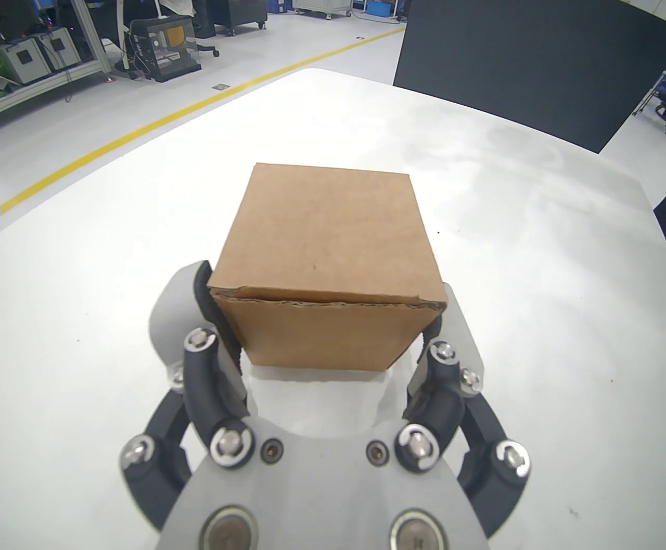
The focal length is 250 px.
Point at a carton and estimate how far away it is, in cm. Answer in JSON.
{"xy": [328, 260], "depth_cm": 9.5}
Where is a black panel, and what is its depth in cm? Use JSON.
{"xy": [520, 63], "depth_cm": 67.8}
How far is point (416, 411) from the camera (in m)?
0.074
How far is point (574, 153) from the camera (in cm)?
34.5
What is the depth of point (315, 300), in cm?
9.2
